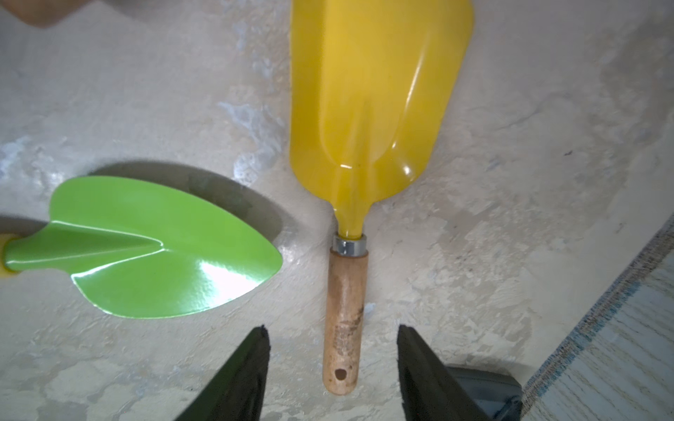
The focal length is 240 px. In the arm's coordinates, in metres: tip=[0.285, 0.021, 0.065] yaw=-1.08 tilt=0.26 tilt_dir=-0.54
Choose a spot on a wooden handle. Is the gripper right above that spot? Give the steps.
Wooden handle: pixel (346, 309)
Going straight down, the gripper lands at: (314, 266)
Error right in the image ≈ 0.014 m
Error up in the image ≈ -0.011 m
Image right, in the arm's axes = (cos(yaw), sin(yaw)) = (cos(-1.08), sin(-1.08)) = (0.471, -0.882)
Image up, in the arm's axes = (-sin(yaw), cos(yaw)) = (0.882, 0.471)
Move = error right * image right + error up * image up = 0.014 * (0.471, -0.882) + (-0.011) * (0.882, 0.471) = (-0.003, -0.018) m
Goal = tip + move = (0.285, 0.021) + (-0.003, -0.018) = (0.282, 0.003) m
Distance to move = sqrt((-0.003)^2 + (-0.018)^2) = 0.018 m
Lined up (within 0.02 m)? 0.018 < 0.02, so yes
